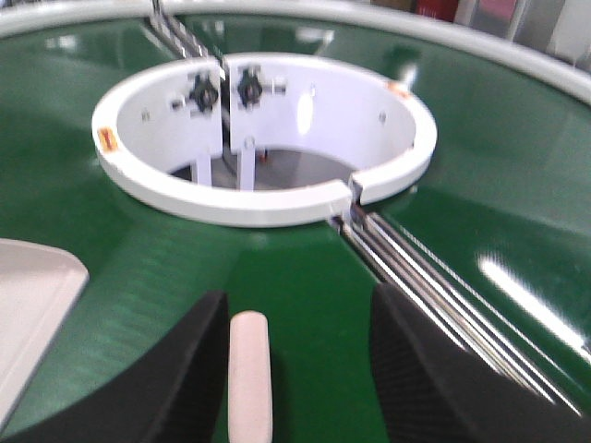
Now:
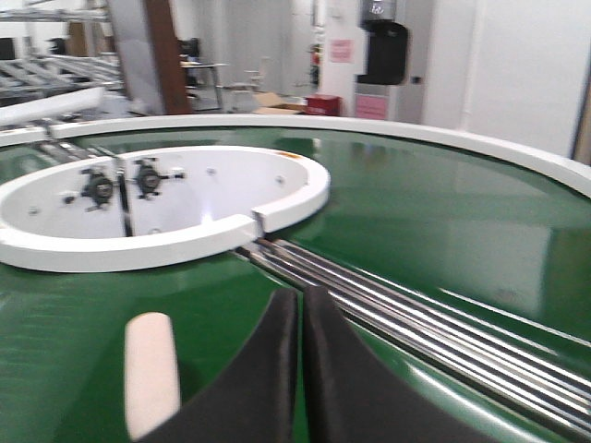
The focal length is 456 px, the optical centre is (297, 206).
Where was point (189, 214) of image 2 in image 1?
[285, 129]
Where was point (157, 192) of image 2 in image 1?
[257, 102]
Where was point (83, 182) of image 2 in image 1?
[190, 87]
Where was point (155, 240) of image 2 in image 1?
[257, 202]
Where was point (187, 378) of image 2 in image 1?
[275, 370]
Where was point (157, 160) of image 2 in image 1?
[261, 69]
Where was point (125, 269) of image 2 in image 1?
[227, 223]
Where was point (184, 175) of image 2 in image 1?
[285, 88]
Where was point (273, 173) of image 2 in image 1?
[377, 108]
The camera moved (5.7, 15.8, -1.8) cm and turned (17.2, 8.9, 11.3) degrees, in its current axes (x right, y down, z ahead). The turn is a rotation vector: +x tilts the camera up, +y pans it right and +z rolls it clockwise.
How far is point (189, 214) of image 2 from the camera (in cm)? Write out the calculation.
In image 1: (285, 129)
Lens distortion: small
Without the rotation = (285, 129) rotated by (-17.2, -8.9, -11.3) degrees = (212, 277)
Shift in y = 277 - 214 = 63 px
Pixels from centre = 277 - 206 = 71 px
Depth = (focal length * move down - pixels from centre * move ahead) / shift = (456 * 15.8 - 71 * (-1.8)) / 63 = (7204.8 - (-127.8)) / 63 = 7332.6 / 63 = 116.4 cm
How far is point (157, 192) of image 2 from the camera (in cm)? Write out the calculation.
In image 1: (257, 102)
Lens distortion: small
Without the rotation = (257, 102) rotated by (-17.2, -8.9, -11.3) degrees = (179, 256)
Shift in y = 256 - 192 = 64 px
Pixels from centre = 256 - 206 = 50 px
Depth = (focal length * move down - pixels from centre * move ahead) / shift = (456 * 15.8 - 50 * (-1.8)) / 64 = (7204.8 - (-90)) / 64 = 7294.8 / 64 = 114.0 cm
